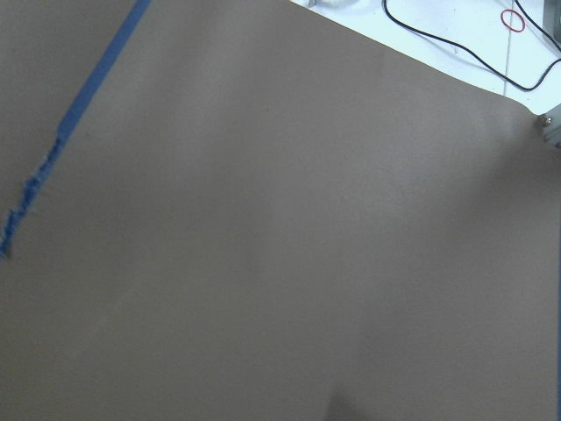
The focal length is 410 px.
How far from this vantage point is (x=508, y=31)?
0.598 m

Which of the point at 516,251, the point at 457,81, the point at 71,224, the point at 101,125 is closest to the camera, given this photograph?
the point at 71,224

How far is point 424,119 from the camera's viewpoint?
355 mm

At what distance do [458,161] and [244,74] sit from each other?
0.637ft

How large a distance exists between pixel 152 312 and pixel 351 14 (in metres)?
0.456

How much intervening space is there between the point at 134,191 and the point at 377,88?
21.9 cm

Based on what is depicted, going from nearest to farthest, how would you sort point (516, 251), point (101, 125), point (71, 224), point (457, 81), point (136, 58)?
point (71, 224)
point (101, 125)
point (136, 58)
point (516, 251)
point (457, 81)

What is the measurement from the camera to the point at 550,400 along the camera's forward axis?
0.297m

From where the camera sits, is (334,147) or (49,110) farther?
(334,147)

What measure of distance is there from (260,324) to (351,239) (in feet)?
0.296

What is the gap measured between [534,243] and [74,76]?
15.03 inches

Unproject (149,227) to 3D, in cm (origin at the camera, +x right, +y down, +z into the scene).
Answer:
(-8.6, 1.0, 26.5)

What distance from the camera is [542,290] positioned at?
0.328 metres

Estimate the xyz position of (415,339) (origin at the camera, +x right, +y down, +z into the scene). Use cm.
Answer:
(9.5, 8.9, 28.6)

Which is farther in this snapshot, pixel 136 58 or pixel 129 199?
pixel 136 58

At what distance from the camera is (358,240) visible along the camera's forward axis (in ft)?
0.987

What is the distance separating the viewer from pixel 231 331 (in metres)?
0.257

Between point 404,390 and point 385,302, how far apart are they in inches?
2.31

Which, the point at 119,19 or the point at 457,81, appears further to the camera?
the point at 457,81

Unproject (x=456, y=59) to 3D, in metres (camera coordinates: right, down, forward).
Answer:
(0.237, -0.208, 0.551)

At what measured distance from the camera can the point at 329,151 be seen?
0.320 meters

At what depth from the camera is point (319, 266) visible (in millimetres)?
286

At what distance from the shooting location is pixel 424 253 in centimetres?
31.2
